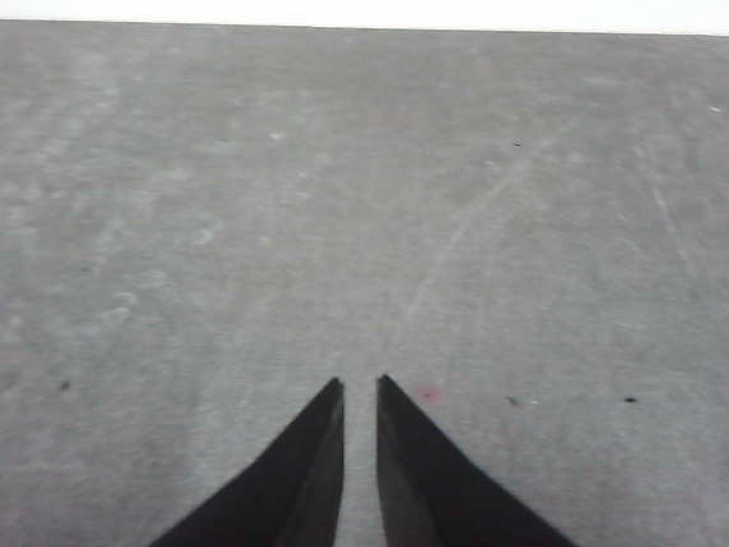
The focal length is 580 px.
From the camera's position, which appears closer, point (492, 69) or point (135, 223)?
point (135, 223)

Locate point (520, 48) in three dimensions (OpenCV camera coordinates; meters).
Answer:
(0.169, -0.244, 0.623)

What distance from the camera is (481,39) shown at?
64.2 centimetres

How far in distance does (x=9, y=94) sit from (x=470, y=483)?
0.54 meters

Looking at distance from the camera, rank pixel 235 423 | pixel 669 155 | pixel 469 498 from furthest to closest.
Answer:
1. pixel 669 155
2. pixel 235 423
3. pixel 469 498

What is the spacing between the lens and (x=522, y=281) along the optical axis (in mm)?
322

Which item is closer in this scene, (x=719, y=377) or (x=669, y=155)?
(x=719, y=377)

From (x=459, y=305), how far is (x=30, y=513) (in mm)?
208

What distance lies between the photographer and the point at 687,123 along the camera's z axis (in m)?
0.49

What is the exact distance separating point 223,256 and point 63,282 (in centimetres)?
8.4

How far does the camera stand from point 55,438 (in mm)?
235

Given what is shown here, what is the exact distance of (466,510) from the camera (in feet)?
0.24

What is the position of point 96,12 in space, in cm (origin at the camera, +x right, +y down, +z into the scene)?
(-29.7, -29.0, 63.3)

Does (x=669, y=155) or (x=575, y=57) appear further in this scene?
(x=575, y=57)

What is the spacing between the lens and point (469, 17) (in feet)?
2.14

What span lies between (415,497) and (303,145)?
14.96 inches

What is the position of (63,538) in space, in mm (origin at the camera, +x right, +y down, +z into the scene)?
(-106, 93, 205)

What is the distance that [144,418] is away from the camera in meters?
0.24

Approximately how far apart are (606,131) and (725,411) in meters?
0.28

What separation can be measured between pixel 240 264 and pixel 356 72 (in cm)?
30.3

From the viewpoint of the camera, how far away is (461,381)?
0.27 metres

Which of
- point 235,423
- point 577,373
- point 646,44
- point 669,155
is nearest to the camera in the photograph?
point 235,423

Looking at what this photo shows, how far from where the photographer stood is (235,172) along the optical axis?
15.78 inches
